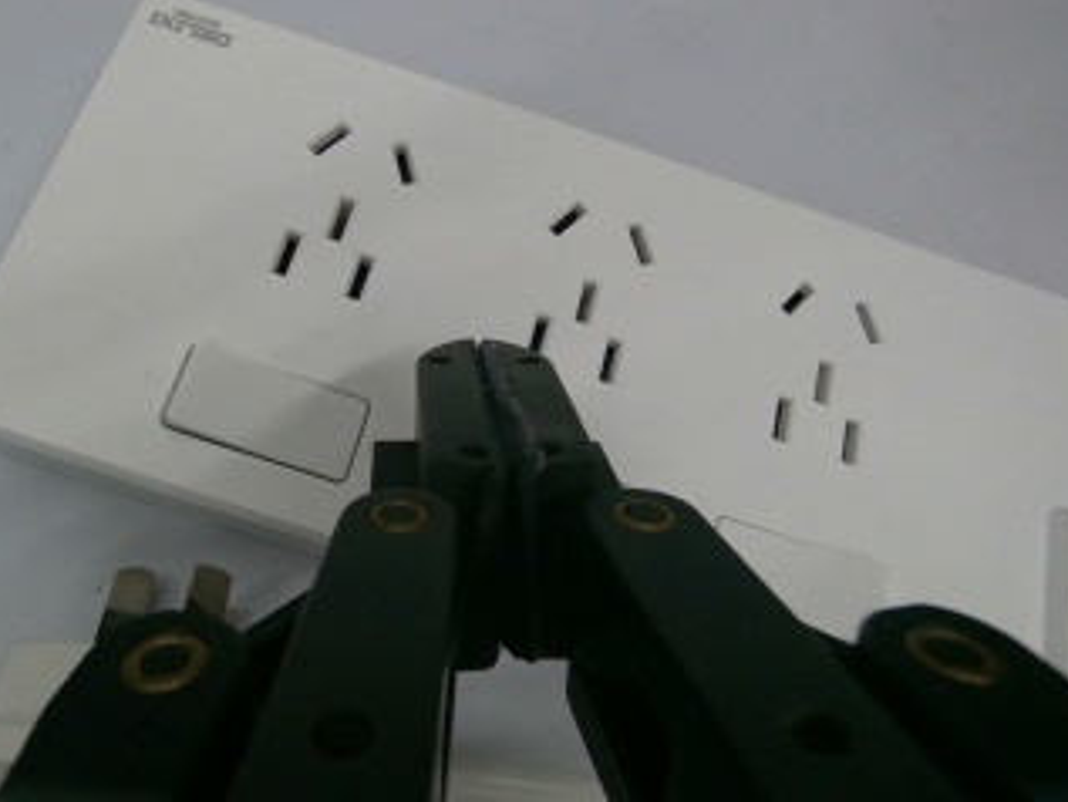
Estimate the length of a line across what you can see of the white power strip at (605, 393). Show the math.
True size ≈ 18.1 cm
Endpoints: (37, 202), (1065, 548)
Size in pixels = √((1065 - 37)² + (548 - 202)²) = 1085 px
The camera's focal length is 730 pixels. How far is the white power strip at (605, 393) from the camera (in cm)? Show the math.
Distance = focal length · true size / size in pixels = 730 · 18.1 / 1085 = 12.2 cm
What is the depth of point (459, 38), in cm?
16.5
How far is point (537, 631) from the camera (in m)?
0.080
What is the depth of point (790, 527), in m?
0.118
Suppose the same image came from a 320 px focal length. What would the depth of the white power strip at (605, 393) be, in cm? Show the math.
Distance = focal length · true size / size in pixels = 320 · 18.1 / 1085 = 5.3 cm
